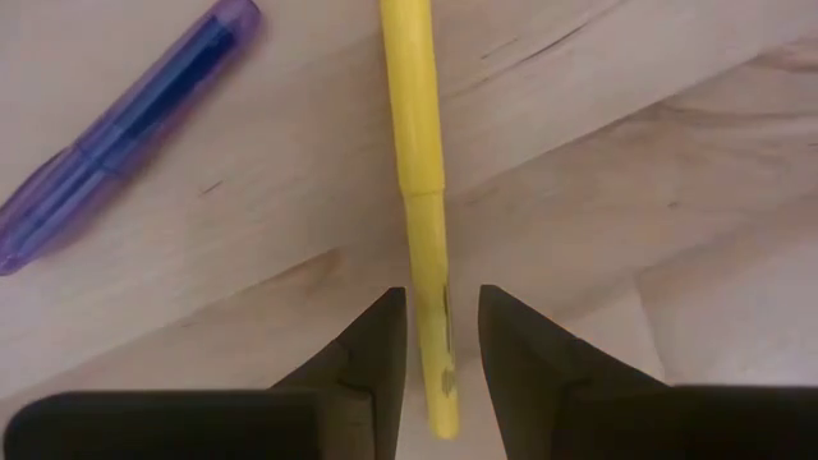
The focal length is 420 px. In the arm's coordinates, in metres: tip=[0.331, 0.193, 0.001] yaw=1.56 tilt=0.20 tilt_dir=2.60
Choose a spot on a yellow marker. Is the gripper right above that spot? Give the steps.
Yellow marker: at (432, 334)
Spot straight below the gripper: (443, 299)
Error right in the picture ≈ -0.003 m
Error up in the picture ≈ -0.010 m
Picture right, in the arm's axes = (cos(yaw), sin(yaw)) = (cos(1.56), sin(1.56)) = (0.011, 1.000)
Picture up, in the arm's axes = (-sin(yaw), cos(yaw)) = (-1.000, 0.011)
Move = error right × picture right + error up × picture up = -0.003 × (0.011, 1.000) + (-0.010) × (-1.000, 0.011) = (0.010, -0.003) m
Target = tip + move = (0.331, 0.193) + (0.010, -0.003) = (0.341, 0.190) m
Distance to move = √(0.010² + (-0.003)²) = 0.010 m
Lined up (within 0.02 m)? 0.010 < 0.02, so yes
